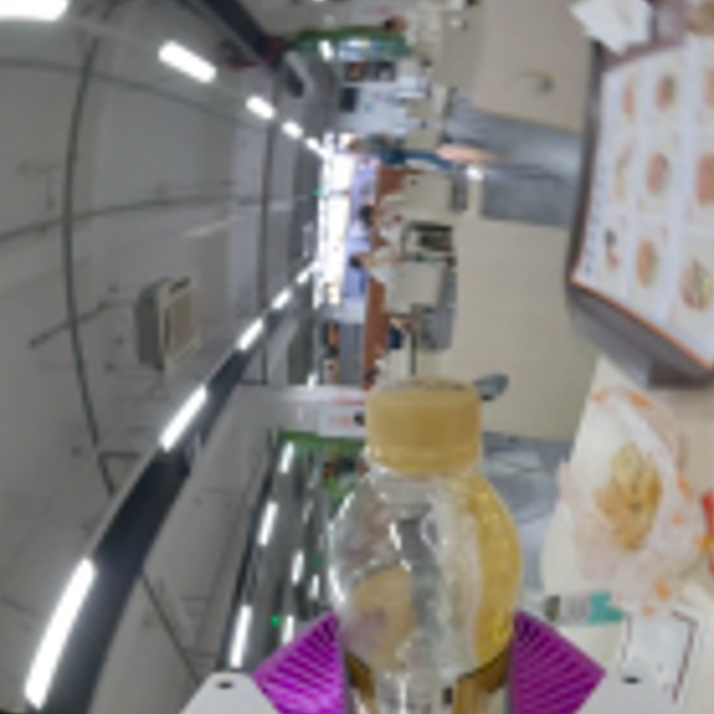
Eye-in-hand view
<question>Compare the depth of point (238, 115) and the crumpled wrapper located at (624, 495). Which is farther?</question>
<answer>The more distant is point (238, 115).</answer>
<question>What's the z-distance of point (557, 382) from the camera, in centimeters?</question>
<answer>67.3 cm from the camera.</answer>
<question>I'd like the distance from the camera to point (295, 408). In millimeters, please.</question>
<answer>That's 7321 mm.</answer>
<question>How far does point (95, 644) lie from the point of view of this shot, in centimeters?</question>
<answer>Around 218.5 cm.</answer>
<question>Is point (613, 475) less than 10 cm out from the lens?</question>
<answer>no</answer>
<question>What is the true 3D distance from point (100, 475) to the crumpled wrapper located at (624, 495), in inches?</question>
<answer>My estimate is 157.5 in.</answer>
